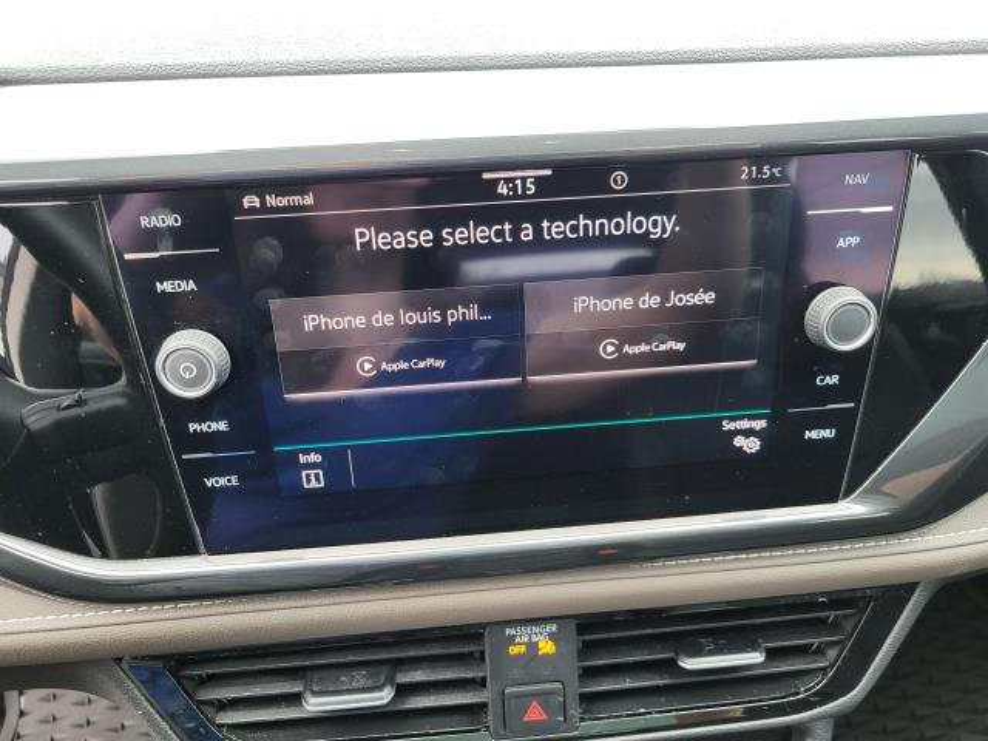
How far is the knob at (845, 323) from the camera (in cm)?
24.5
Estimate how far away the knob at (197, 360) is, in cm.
23.5
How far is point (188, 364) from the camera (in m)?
0.229
